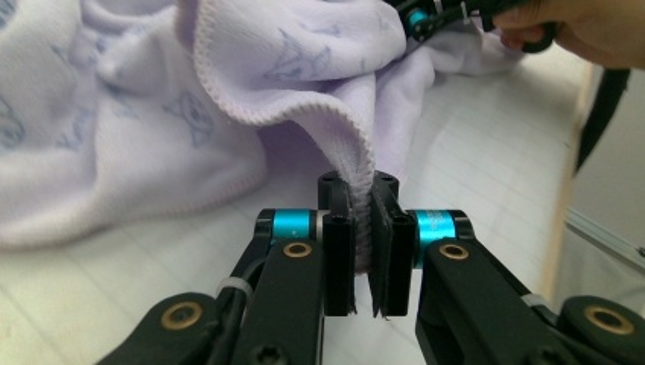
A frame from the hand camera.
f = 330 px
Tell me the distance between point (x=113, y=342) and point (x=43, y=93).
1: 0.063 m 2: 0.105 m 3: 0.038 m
2: 0.105 m
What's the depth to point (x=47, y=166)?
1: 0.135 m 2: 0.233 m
1: 0.135 m
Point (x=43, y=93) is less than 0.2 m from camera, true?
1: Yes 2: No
1: Yes
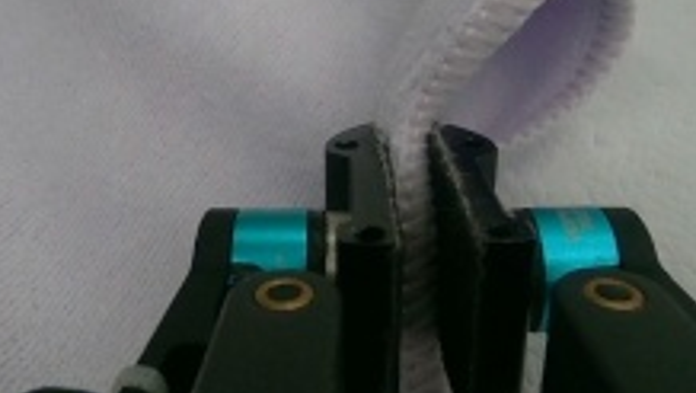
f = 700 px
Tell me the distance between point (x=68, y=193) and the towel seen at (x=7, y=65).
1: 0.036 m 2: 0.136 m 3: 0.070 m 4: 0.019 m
1: 0.036 m
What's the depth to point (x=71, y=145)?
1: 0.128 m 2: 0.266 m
1: 0.128 m
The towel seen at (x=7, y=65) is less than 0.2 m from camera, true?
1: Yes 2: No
1: Yes
